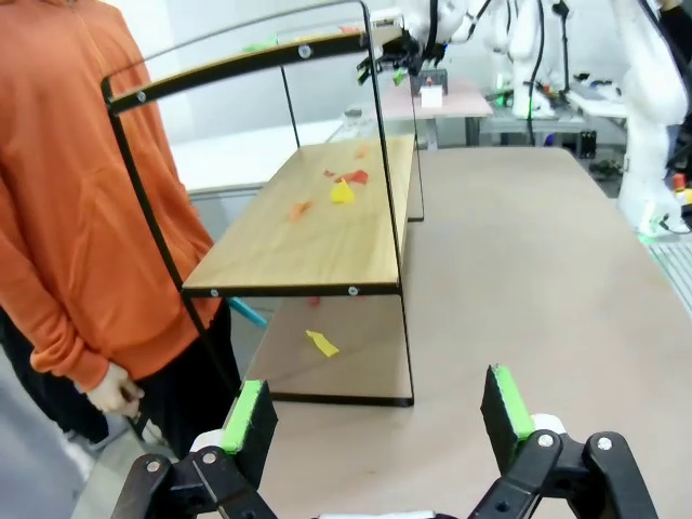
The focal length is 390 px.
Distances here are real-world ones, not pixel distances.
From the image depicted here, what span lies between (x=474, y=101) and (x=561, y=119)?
0.47 metres

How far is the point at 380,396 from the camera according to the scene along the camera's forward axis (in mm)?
401

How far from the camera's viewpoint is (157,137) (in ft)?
2.03

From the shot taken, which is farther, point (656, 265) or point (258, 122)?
point (258, 122)

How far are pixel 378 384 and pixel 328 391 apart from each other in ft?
0.18

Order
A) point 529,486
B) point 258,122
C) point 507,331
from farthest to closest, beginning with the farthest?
point 258,122 > point 507,331 > point 529,486

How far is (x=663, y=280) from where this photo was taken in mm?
455

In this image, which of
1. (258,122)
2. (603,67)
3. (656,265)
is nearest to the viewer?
(656,265)

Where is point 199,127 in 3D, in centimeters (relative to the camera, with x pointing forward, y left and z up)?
(180.2, 74.6, 69.8)

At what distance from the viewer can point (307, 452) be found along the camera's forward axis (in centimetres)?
35.5

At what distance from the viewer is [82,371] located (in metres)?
0.49

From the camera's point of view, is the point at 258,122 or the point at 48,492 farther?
the point at 258,122

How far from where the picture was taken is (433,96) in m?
1.85

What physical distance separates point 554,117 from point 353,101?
6.610ft

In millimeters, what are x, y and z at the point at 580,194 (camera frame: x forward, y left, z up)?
(701, -480, 147)

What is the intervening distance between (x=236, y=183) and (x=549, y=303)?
0.87 m

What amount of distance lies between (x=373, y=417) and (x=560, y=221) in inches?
19.41

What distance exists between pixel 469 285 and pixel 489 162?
0.48 meters

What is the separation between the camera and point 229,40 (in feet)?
6.76

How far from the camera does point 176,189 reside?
24.75 inches

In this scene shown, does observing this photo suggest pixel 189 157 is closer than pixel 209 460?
No

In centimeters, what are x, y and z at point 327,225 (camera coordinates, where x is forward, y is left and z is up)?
(38.5, 2.0, 3.9)

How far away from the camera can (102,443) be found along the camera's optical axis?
1.25m
